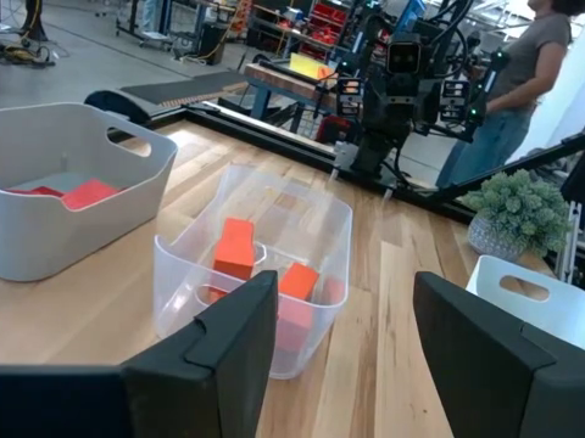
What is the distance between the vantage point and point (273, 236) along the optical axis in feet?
1.52

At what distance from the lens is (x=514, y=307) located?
1.393 ft

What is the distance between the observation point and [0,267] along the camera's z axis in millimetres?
301

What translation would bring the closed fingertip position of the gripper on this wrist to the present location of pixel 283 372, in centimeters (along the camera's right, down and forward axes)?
(-2.4, 9.6, 18.7)

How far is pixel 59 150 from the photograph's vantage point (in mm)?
446

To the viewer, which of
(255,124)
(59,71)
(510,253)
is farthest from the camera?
(59,71)

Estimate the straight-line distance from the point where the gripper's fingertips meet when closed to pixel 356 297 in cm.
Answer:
32.1

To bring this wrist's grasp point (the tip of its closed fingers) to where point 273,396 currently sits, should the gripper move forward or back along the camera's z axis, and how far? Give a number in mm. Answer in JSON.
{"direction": "forward", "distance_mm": 174}

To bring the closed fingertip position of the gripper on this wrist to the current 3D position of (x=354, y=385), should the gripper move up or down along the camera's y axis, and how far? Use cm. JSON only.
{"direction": "down", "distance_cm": 11.3}

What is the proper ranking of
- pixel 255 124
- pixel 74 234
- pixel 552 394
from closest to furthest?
pixel 552 394 < pixel 74 234 < pixel 255 124

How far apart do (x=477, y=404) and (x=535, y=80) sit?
6.714 feet

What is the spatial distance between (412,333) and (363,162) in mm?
407

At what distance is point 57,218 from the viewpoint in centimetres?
29.4

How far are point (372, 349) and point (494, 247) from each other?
0.35m

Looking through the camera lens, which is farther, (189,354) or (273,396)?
(273,396)

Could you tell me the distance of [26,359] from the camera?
0.26m

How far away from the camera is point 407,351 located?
365 mm

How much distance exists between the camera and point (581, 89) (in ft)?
9.37

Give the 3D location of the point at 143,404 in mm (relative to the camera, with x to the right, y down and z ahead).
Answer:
(-14, 17, 36)

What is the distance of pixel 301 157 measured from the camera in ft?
2.46

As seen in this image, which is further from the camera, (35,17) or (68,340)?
(35,17)

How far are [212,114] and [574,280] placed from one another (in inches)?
29.96

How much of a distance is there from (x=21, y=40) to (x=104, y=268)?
3.79 meters

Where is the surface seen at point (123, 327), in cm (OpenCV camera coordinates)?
(-12.5, 8.1, 29.9)

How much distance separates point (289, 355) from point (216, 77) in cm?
381.4

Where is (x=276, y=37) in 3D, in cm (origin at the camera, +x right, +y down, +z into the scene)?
(-14.7, -170.0, 370.1)

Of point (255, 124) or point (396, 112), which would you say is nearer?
point (396, 112)
